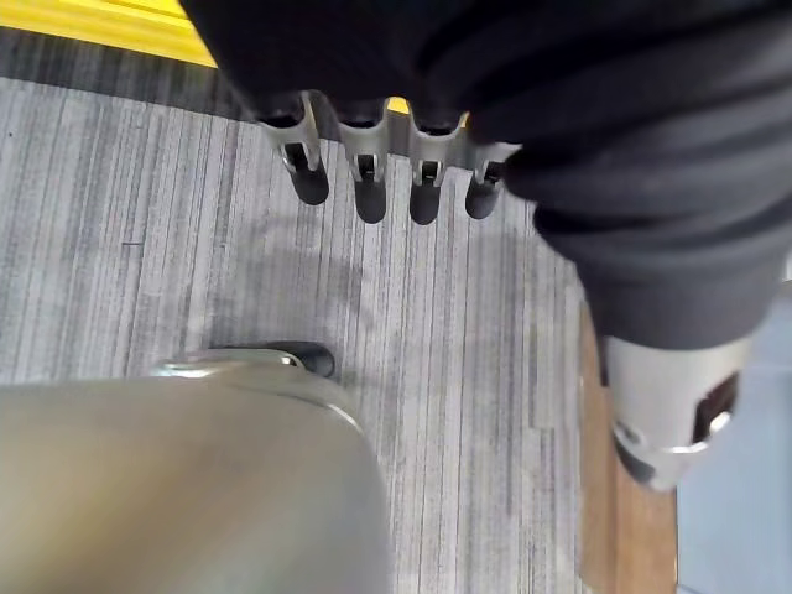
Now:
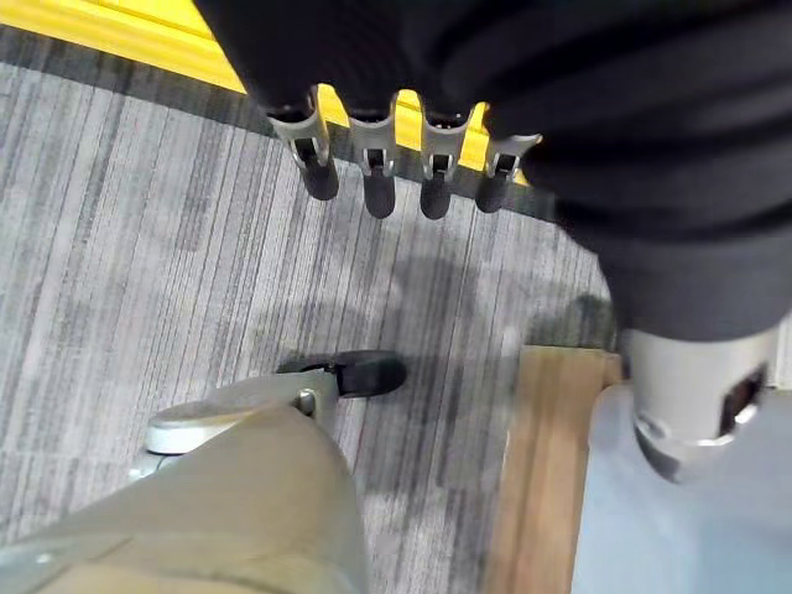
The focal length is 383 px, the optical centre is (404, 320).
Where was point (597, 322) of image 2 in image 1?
hidden
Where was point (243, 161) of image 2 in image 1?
hidden
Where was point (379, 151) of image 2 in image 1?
on the gripper
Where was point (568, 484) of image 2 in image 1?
hidden
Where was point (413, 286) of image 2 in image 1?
[487, 260]
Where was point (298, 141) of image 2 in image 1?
on the gripper
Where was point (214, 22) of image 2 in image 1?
on the gripper
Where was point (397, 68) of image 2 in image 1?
on the gripper
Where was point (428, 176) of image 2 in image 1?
on the gripper
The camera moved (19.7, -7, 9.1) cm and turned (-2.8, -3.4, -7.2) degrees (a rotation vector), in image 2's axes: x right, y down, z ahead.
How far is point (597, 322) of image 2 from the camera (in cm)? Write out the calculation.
Match in image 1: hidden, so can't triangulate
Depth by eye ~ 65.0 cm
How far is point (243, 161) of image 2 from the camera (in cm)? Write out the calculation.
Match in image 1: hidden, so can't triangulate
Depth by eye ~ 56.4 cm
